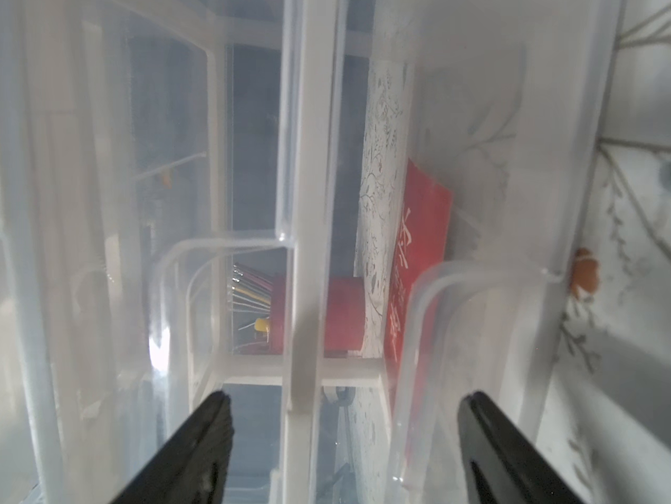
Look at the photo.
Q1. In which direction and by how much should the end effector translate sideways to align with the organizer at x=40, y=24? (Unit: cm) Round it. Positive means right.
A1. -7

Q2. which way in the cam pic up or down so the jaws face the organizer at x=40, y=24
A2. up

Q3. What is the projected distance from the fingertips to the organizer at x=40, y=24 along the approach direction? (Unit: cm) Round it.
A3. 3

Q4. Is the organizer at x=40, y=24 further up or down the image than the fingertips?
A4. up

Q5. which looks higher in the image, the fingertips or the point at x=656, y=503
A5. the fingertips

